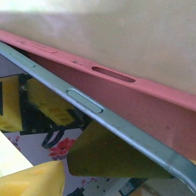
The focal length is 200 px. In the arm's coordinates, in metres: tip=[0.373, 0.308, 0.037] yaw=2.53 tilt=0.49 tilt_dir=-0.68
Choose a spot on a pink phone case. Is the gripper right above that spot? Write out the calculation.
Pink phone case: at (154, 106)
Where the gripper would land: (135, 144)
Offset right in the picture ≈ 0.011 m
Offset up in the picture ≈ 0.028 m
Picture right, in the arm's axes = (cos(yaw), sin(yaw)) = (cos(2.53), sin(2.53)) = (-0.819, 0.574)
Picture up, in the arm's axes = (-sin(yaw), cos(yaw)) = (-0.574, -0.819)
Move = offset right × picture right + offset up × picture up = 0.011 × (-0.819, 0.574) + 0.028 × (-0.574, -0.819) = (-0.025, -0.017) m
Target = tip + move = (0.373, 0.308) + (-0.025, -0.017) = (0.348, 0.291) m
Distance to move = √((-0.025)² + (-0.017)²) = 0.030 m
Lined up (within 0.02 m)? 0.030 ≥ 0.02, so no
